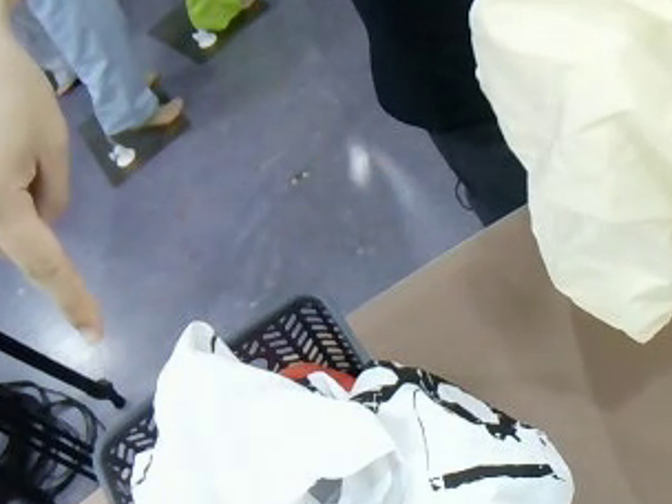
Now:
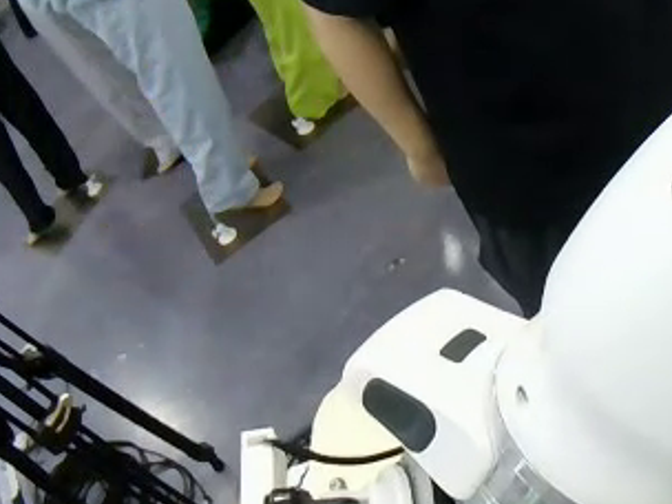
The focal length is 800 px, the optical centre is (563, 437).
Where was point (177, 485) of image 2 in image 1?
[79, 426]
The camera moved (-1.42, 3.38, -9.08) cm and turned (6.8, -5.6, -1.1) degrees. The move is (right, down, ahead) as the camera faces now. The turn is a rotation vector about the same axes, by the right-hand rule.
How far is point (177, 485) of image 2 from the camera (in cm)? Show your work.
Match in image 1: (79, 426)
Lens distortion: too large to triangulate
Estimated depth ≈ 187.5 cm
